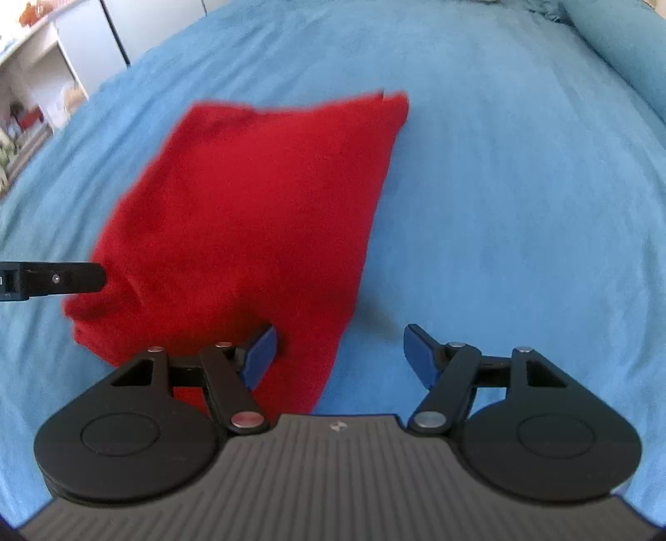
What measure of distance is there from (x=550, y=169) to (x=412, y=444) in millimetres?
252

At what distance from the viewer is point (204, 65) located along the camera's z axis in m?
0.450

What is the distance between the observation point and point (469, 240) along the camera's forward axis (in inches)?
7.00

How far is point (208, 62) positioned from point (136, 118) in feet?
0.632

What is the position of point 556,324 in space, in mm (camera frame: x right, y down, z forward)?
(123, 32, 142)

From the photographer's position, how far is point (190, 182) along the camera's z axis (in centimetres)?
19.6

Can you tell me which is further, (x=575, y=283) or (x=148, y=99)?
(x=148, y=99)

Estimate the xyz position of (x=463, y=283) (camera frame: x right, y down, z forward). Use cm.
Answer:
(6.9, 0.9, 16.4)

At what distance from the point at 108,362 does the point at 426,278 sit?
0.195 metres

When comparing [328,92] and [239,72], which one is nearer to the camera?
[328,92]

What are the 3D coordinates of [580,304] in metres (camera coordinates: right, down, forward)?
(0.145, 0.022, 0.145)

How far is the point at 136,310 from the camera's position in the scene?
0.154 metres

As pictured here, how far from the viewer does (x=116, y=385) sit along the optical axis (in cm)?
6.6

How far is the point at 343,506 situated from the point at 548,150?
0.300m

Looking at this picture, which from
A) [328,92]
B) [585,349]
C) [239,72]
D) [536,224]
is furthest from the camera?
[239,72]

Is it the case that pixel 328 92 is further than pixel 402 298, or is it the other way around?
pixel 328 92

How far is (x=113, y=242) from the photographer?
170 mm

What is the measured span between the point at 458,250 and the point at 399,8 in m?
0.751

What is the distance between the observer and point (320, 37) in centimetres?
44.6

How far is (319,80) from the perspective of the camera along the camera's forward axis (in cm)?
33.2

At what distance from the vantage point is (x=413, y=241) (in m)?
0.183

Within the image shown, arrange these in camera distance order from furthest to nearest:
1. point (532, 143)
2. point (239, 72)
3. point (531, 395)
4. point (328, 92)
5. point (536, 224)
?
point (239, 72), point (328, 92), point (532, 143), point (536, 224), point (531, 395)

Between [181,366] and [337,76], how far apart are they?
1.205 feet
